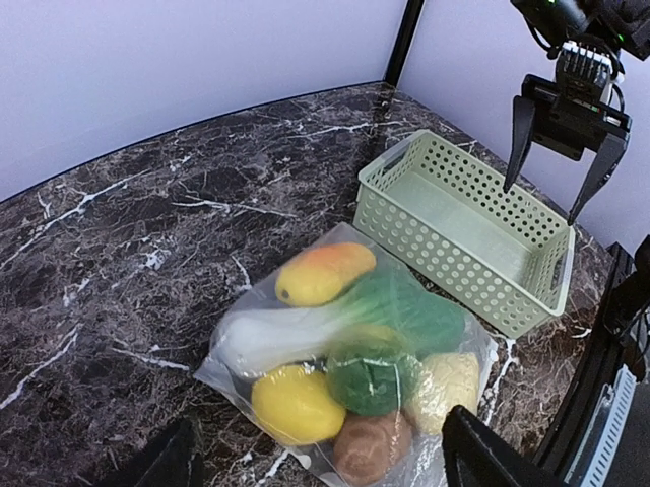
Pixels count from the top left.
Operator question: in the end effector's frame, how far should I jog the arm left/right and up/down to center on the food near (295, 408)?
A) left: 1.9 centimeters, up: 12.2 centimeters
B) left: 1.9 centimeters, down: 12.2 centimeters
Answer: B) left: 1.9 centimeters, down: 12.2 centimeters
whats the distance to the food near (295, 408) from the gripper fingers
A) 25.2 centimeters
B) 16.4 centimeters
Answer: B) 16.4 centimeters
